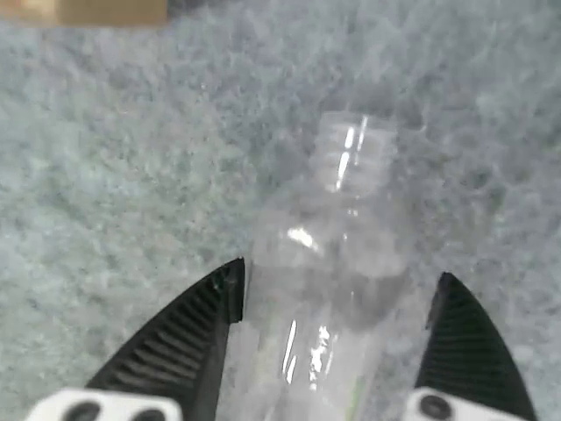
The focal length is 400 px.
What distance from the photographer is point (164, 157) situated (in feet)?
0.41

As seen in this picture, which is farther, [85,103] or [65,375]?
[65,375]

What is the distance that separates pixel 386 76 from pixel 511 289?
89 mm

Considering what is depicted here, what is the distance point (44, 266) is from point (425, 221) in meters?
0.13

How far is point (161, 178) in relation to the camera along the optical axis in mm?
127

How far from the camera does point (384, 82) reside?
113 mm

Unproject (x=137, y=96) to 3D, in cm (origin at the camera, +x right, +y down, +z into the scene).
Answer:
(-4.1, -3.3, 11.7)

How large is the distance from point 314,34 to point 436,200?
0.207 feet

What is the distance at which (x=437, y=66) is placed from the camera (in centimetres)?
11.1

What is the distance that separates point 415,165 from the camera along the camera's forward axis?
122 mm

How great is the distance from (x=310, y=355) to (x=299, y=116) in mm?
88

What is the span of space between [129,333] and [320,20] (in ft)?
0.42

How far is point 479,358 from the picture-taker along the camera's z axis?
88 mm

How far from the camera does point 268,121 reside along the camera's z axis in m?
0.12

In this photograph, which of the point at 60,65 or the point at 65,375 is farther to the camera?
the point at 65,375

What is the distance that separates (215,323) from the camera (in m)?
0.10

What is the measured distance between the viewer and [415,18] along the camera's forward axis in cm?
10.6

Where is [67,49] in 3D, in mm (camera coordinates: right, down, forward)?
(-59, -45, 113)

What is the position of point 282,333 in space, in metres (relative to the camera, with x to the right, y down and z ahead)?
(0.002, 0.046, 0.146)
